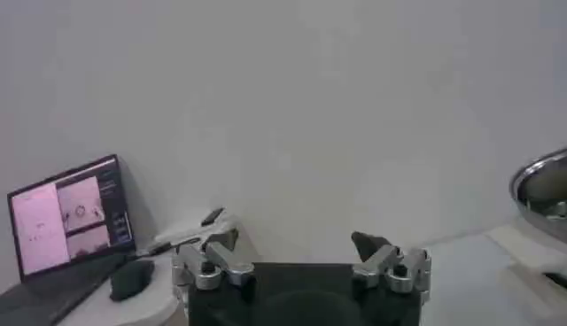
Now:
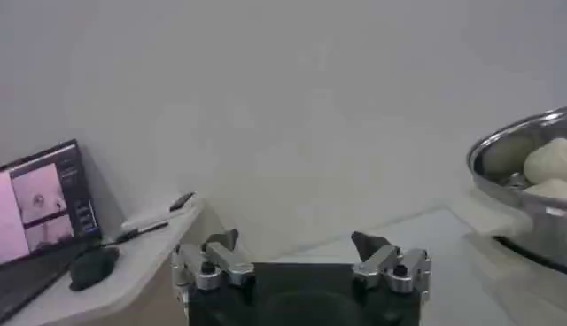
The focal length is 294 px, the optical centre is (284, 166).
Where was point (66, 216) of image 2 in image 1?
[104, 227]
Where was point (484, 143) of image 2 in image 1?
[527, 170]
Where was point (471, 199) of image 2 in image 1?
[516, 230]
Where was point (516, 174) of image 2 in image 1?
[562, 202]
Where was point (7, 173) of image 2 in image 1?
[53, 183]
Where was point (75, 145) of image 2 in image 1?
[115, 160]
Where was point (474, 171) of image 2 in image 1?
[517, 199]
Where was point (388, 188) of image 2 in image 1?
[419, 210]
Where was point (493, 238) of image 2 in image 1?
[544, 274]
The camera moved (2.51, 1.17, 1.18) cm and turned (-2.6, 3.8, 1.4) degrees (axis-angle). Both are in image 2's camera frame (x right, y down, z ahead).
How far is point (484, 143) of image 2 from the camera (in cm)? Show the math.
Match in image 1: (527, 170)
Lens distortion: small
Without the rotation = (527, 170) rotated by (2.6, -3.8, -1.4) degrees = (496, 151)
Parallax in x = 496 − 484 = 12 px
Pixels from centre = 496 − 284 = 212 px
Depth = (focal length × move right − pixels from centre × move ahead) / parallax = (294 × 2.51 − 212 × 1.18) / 12 = (737.94 − 250.16) / 12 = 487.78 / 12 = 40.6 cm
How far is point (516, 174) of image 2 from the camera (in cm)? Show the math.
Match in image 1: (562, 202)
Lens distortion: small
Without the rotation = (562, 202) rotated by (2.6, -3.8, -1.4) degrees = (527, 181)
Parallax in x = 527 − 516 = 11 px
Pixels from centre = 527 − 284 = 243 px
Depth = (focal length × move right − pixels from centre × move ahead) / parallax = (294 × 2.51 − 243 × 1.18) / 11 = (737.94 − 286.74) / 11 = 451.2 / 11 = 41.0 cm
